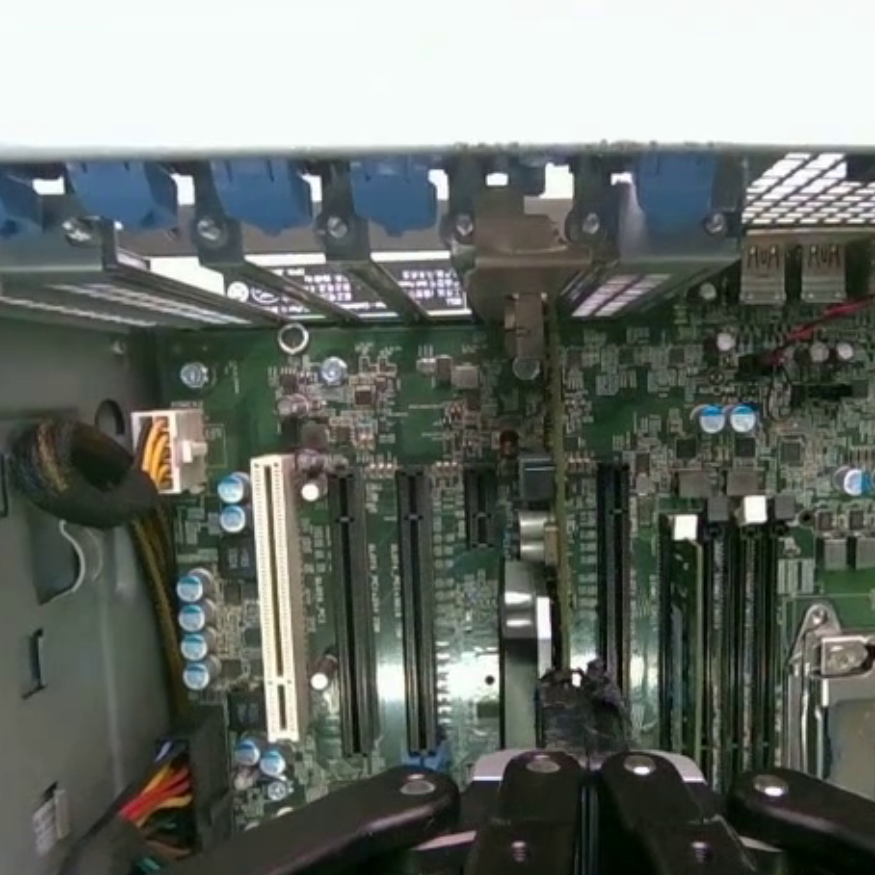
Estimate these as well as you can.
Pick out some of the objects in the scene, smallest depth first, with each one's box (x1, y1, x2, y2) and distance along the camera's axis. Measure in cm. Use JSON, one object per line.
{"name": "blue plastic clip", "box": [66, 162, 179, 229], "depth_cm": 10.8}
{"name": "blue plastic clip", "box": [212, 160, 312, 235], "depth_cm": 10.9}
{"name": "blue plastic clip", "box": [351, 158, 438, 237], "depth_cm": 11.1}
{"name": "blue plastic clip", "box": [634, 154, 717, 231], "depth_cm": 11.3}
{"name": "white PCI slot", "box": [251, 455, 310, 742], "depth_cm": 22.0}
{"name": "blue silver capacitor", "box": [216, 472, 251, 505], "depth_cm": 22.5}
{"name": "blue silver capacitor", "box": [220, 505, 249, 534], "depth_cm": 22.6}
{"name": "blue silver capacitor", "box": [175, 569, 216, 603], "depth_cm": 22.7}
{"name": "blue silver capacitor", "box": [177, 599, 214, 632], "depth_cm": 22.7}
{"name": "blue silver capacitor", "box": [179, 630, 216, 661], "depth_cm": 22.8}
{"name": "blue silver capacitor", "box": [183, 655, 220, 692], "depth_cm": 22.8}
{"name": "blue silver capacitor", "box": [727, 403, 759, 436], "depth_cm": 23.1}
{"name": "black RAM slot", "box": [463, 466, 497, 549], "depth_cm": 23.3}
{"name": "black RAM slot", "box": [395, 466, 439, 752], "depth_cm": 23.4}
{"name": "black RAM slot", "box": [596, 464, 630, 696], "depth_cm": 23.4}
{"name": "black RAM slot", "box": [328, 472, 378, 757], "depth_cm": 23.6}
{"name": "blue silver capacitor", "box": [833, 466, 867, 497], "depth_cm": 23.6}

